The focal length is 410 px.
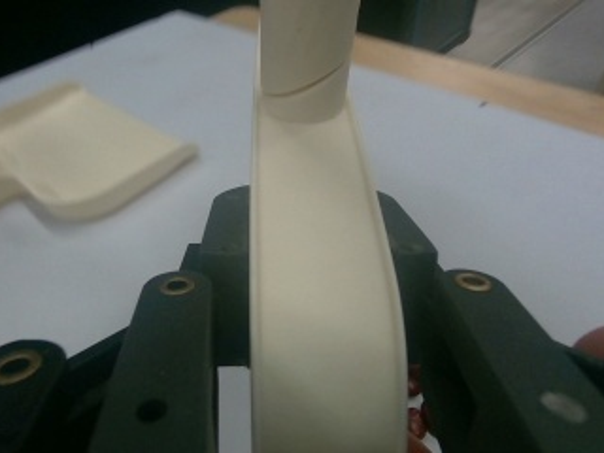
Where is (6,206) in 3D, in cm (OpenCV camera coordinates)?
(-19.7, -1.3, 25.8)

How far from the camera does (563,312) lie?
0.636 feet

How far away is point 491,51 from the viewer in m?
1.892

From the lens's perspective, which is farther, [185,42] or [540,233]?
[185,42]

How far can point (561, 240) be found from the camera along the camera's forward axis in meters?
0.224

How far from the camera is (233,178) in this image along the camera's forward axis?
0.887ft

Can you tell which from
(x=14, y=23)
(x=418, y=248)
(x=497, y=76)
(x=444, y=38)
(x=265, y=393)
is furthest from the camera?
(x=444, y=38)

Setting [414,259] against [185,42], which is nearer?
[414,259]

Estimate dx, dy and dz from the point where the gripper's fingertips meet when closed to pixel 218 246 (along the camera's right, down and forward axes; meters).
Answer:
(-0.017, -0.003, -0.032)

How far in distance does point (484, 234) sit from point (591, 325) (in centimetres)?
6.3

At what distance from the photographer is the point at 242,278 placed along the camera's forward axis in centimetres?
7.7

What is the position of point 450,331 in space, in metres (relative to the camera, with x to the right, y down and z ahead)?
(0.024, 0.017, 0.068)

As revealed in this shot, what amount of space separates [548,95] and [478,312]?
364 mm

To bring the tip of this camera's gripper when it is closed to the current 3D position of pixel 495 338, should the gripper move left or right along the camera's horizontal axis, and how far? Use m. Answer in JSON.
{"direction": "right", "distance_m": 0.028}

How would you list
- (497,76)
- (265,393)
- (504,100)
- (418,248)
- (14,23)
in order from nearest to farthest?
1. (265,393)
2. (418,248)
3. (504,100)
4. (497,76)
5. (14,23)

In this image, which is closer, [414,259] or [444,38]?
[414,259]

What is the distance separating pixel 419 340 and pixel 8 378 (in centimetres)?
6.9

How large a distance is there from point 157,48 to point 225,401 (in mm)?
397

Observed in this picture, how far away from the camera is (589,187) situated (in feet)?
0.828

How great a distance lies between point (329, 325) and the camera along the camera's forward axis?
0.211 ft

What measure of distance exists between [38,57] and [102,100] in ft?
0.981

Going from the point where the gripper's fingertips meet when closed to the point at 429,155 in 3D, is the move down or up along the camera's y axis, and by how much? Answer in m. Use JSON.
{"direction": "up", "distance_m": 0.054}

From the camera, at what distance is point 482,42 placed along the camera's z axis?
1.958 meters

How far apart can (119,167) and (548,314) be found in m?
0.268

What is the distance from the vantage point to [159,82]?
0.376 metres

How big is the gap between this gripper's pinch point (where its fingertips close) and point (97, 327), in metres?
0.136

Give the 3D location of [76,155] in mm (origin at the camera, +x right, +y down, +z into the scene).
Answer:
(-169, -53, 293)
